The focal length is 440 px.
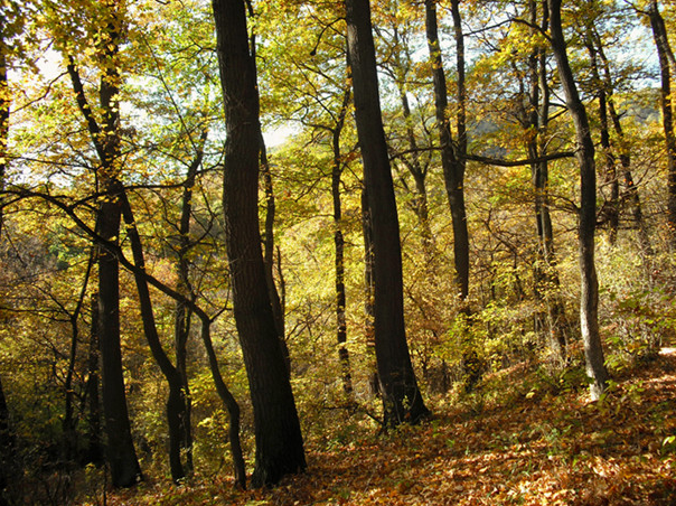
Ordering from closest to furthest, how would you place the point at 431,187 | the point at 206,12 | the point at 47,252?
the point at 206,12 < the point at 47,252 < the point at 431,187

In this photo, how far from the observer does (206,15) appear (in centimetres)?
1017

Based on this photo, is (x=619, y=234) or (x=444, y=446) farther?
(x=619, y=234)

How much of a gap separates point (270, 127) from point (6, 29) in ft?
27.6

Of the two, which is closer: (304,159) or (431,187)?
(304,159)

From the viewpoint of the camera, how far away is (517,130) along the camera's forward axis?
10.6 meters

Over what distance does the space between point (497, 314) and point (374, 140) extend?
4315 millimetres

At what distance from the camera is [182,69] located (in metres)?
10.00

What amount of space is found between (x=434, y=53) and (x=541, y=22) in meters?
3.95

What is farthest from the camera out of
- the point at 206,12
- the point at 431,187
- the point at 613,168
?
the point at 431,187

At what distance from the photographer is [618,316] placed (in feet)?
22.2

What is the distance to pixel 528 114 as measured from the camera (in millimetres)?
12192

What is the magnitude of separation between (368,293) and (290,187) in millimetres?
3547

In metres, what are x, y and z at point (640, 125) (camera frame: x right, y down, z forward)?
(11.25, -4.72, 16.24)

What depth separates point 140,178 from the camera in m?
7.84

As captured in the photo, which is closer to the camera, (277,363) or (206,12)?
(277,363)

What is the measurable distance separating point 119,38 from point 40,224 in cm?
498

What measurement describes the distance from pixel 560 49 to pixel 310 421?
7.34 m

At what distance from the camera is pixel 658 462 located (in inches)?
134

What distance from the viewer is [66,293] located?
46.7 feet

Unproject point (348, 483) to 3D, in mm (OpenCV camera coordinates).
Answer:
(124, 2682, 5097)

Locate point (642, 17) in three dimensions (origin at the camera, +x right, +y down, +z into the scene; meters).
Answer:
(9.18, -7.09, 13.14)

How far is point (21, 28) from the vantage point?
4.26m
